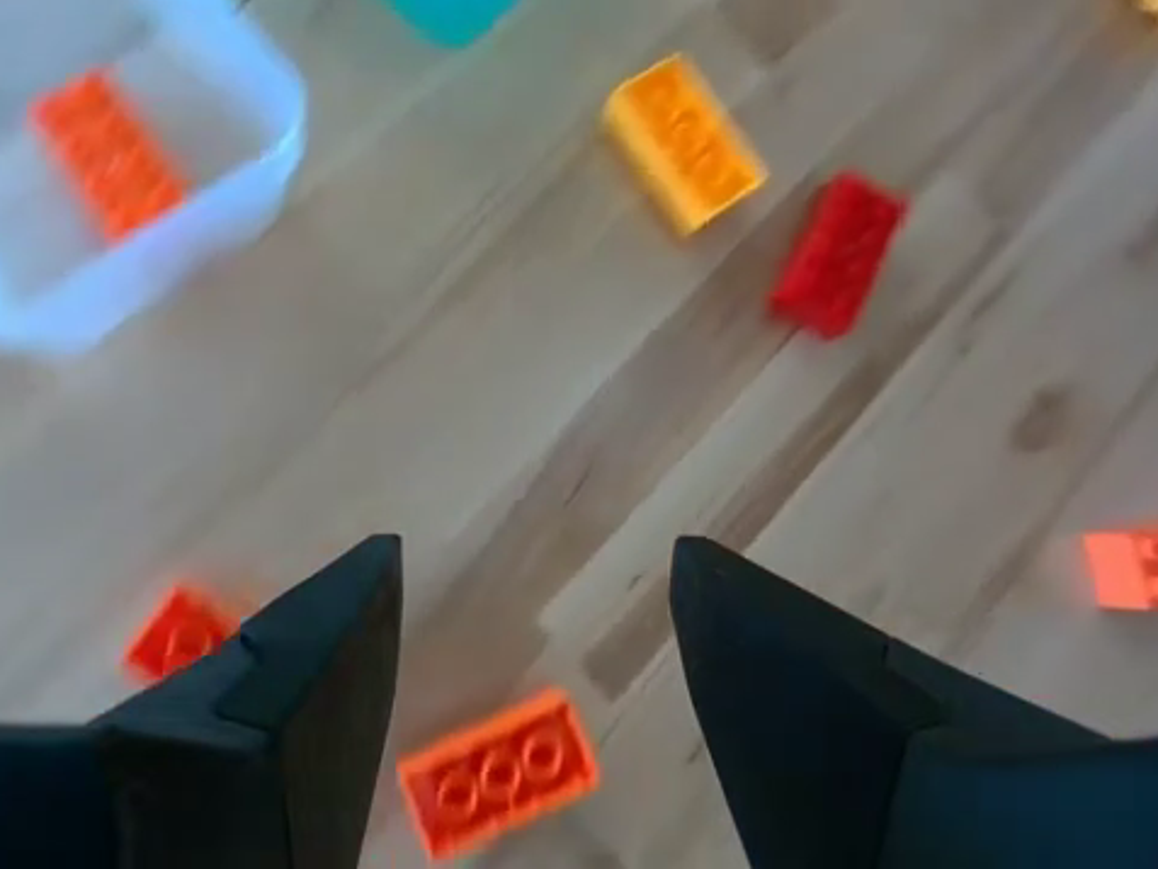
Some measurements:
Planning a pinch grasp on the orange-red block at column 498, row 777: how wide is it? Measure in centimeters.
About 3.7 cm across.

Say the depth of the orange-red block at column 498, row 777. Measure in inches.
10.7 in or so.

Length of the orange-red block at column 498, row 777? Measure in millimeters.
It comes to about 65 mm.

